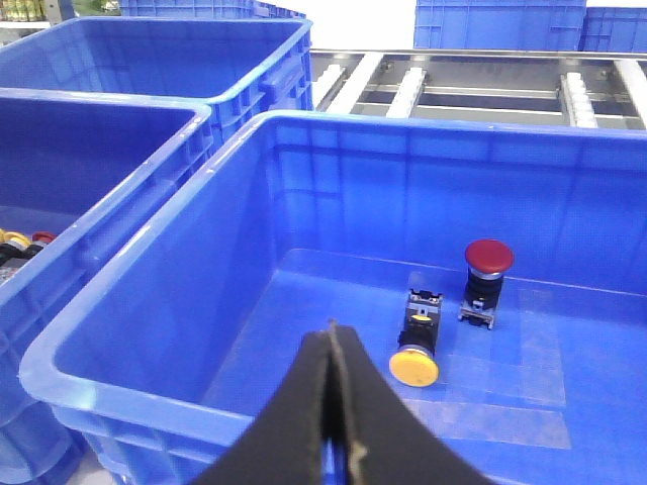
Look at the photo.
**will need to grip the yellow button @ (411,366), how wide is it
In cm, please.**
about 3.6 centimetres

